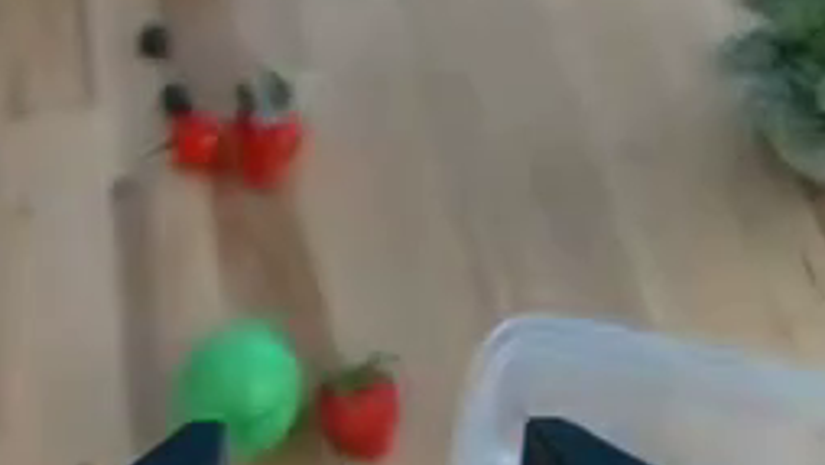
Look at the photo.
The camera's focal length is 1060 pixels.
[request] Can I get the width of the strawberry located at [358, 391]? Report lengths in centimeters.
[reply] The breadth of the strawberry located at [358, 391] is about 3.1 cm.
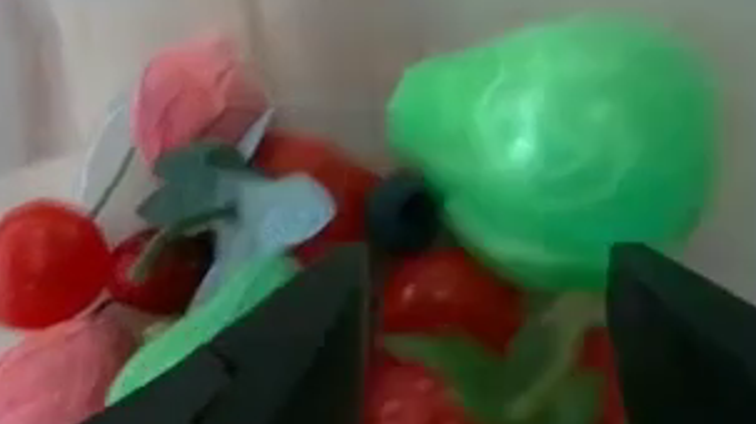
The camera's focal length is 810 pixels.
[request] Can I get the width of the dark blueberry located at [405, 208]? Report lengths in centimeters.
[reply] The breadth of the dark blueberry located at [405, 208] is about 1.3 cm.
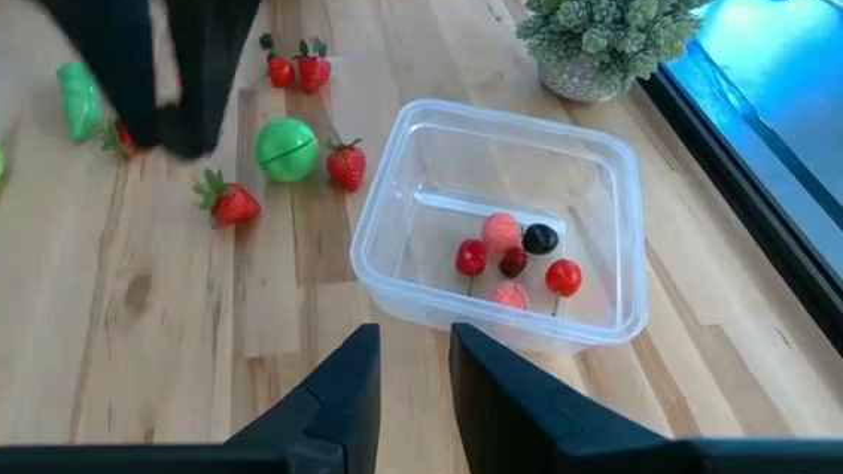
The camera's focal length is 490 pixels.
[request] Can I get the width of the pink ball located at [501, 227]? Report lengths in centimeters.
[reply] The breadth of the pink ball located at [501, 227] is about 2.8 cm.
